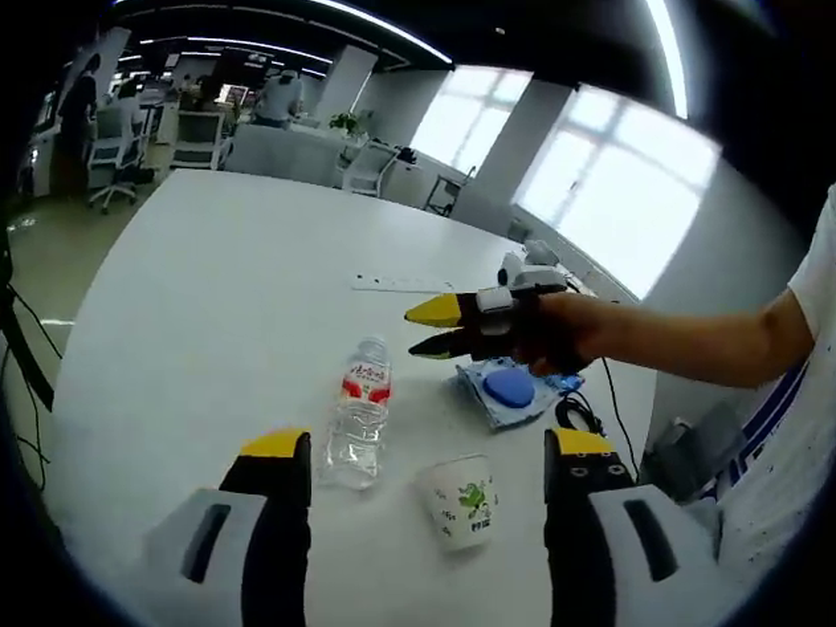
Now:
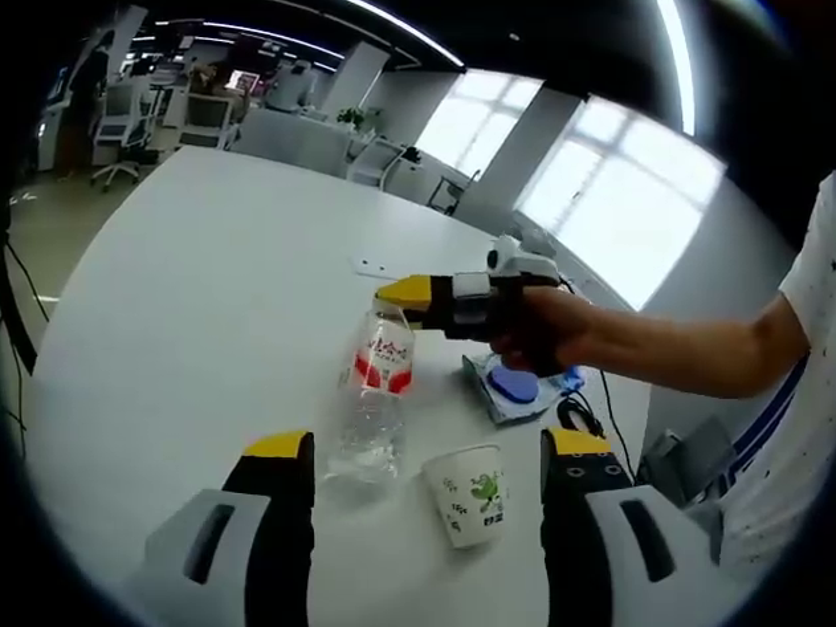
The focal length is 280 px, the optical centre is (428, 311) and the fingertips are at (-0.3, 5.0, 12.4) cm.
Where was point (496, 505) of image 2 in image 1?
[483, 512]
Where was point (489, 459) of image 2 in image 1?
[477, 468]
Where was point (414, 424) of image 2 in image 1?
[408, 435]
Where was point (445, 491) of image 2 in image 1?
[436, 498]
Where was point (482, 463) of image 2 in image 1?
[470, 472]
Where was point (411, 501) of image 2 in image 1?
[405, 506]
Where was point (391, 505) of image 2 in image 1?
[387, 511]
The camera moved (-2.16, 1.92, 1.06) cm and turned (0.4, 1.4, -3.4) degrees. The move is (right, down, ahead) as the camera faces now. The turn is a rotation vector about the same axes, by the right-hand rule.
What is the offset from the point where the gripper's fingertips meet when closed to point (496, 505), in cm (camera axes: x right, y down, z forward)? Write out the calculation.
Same point in image 1: (483, 512)
Lens distortion: too large to triangulate
Depth ≈ 17.2 cm
Right of the camera ≈ 5.2 cm
Down from the camera ≈ 14.9 cm
From the fingertips = (right, down, depth) - fingertips = (5.2, 14.9, 17.2) - (-0.3, 5.0, 12.4) = (5.5, 9.9, 4.8) cm
Between the fingers? no
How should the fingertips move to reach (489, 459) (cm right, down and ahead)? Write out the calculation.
Same point in image 1: (477, 468)
Lens distortion: too large to triangulate
Depth ≈ 20.1 cm
Right of the camera ≈ 5.0 cm
Down from the camera ≈ 12.0 cm
From the fingertips = (right, down, depth) - fingertips = (5.0, 12.0, 20.1) - (-0.3, 5.0, 12.4) = (5.3, 7.0, 7.7) cm
Between the fingers? no
